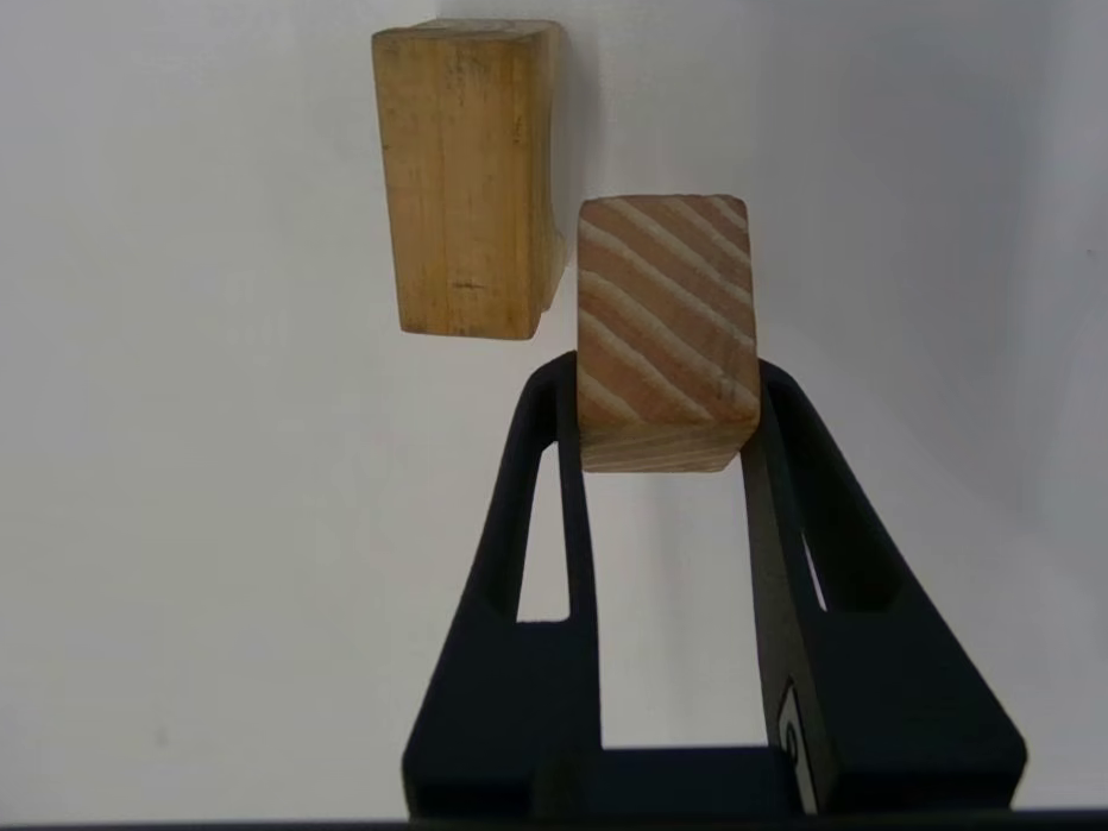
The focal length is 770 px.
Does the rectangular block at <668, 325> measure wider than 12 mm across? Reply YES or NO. YES
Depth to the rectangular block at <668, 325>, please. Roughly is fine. Somewhere near 110 mm.
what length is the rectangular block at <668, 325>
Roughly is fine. It's about 42 mm long.
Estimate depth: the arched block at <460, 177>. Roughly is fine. Maybe 145 mm.
